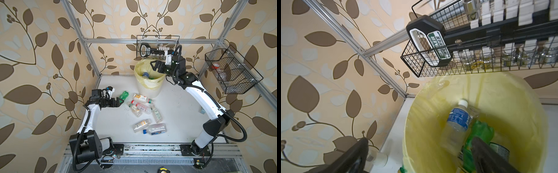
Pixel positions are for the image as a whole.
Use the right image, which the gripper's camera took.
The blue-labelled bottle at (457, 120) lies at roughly 13.5 in from the camera.
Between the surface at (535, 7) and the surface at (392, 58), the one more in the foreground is the surface at (535, 7).
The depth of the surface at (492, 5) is 5.6 in.
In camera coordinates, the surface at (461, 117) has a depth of 13.5 in.
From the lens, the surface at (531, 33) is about 5.5 in away.
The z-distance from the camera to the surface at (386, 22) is 16.5 in.
